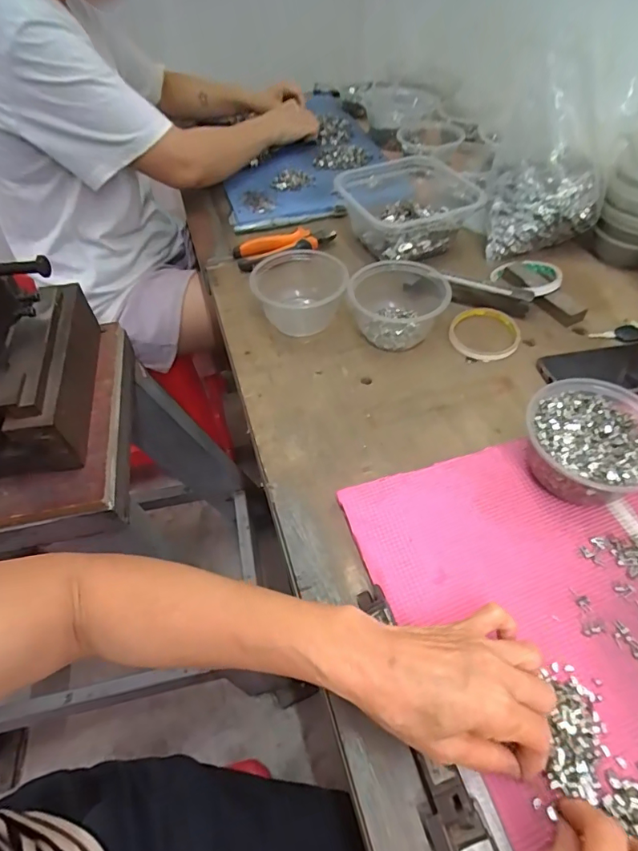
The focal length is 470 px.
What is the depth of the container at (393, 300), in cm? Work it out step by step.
Opposite edges: (347, 296), (451, 296)
True size ≈ 12.8 cm
Apparent size = 451 − 347 = 104 px
Distance from the camera = focal length × true size / apparent size = 470 × 12.8 / 104 = 57.8 cm
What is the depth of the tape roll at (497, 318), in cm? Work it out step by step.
Opposite edges: (448, 334), (520, 334)
True size ≈ 8.8 cm
Apparent size = 520 − 448 = 72 px
Distance from the camera = focal length × true size / apparent size = 470 × 8.8 / 72 = 57.4 cm
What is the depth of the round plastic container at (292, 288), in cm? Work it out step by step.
Opposite edges: (248, 282), (348, 282)
True size ≈ 12.7 cm
Apparent size = 348 − 248 = 100 px
Distance from the camera = focal length × true size / apparent size = 470 × 12.7 / 100 = 59.7 cm
